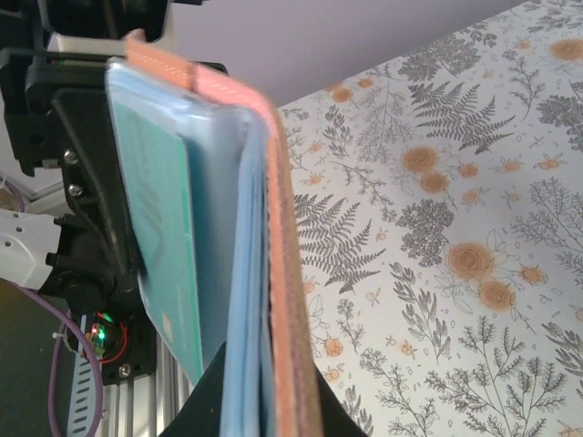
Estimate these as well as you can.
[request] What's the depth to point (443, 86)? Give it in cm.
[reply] I'd estimate 55.1 centimeters.
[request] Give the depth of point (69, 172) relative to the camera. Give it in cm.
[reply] Somewhere near 16.9 centimeters.
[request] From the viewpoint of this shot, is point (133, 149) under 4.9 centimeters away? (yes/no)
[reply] no
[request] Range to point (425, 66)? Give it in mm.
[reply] I'd say 583 millimeters.
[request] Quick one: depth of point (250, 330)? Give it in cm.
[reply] Looks like 6.9 centimeters.
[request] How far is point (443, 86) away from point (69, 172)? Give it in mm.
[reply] That's roughly 515 millimeters.
